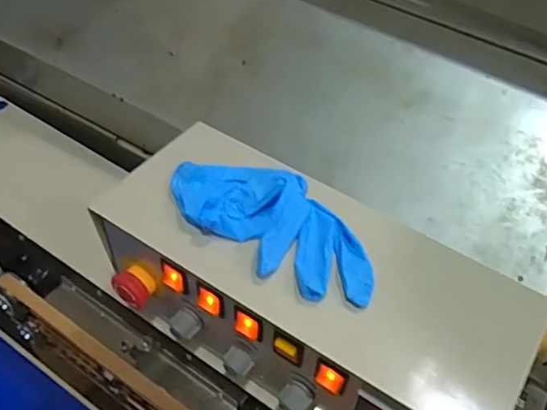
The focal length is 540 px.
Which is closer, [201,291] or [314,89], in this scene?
[201,291]

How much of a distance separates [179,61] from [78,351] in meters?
0.347

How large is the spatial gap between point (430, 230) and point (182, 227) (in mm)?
239

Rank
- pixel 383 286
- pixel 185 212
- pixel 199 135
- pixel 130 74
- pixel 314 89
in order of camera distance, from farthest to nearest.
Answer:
pixel 130 74 > pixel 314 89 > pixel 199 135 > pixel 185 212 > pixel 383 286

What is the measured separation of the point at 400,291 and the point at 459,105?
0.228 m

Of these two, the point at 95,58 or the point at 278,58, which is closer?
the point at 278,58

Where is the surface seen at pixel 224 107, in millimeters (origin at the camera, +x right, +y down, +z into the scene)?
(-53, -105, 598)

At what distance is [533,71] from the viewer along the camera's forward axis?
0.555 meters

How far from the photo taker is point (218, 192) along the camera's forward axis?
442 millimetres

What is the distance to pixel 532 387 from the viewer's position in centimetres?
100.3

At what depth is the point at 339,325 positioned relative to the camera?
384mm

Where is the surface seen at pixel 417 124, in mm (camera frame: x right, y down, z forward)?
(143, -79, 540)

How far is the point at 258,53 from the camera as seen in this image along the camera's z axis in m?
0.599

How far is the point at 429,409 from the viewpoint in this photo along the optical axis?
353 millimetres

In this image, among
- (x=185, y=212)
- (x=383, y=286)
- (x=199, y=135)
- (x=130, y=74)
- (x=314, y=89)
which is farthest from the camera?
(x=130, y=74)

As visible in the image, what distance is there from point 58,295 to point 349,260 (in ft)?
1.186

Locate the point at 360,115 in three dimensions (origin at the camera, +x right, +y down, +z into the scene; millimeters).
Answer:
(90, -91, 562)

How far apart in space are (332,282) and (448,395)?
0.111m

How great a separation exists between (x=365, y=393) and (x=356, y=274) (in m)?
0.084

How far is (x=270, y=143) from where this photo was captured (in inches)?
22.82

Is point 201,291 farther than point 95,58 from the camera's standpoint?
No

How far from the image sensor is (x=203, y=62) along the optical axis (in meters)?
0.619

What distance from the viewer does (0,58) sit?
0.807 metres
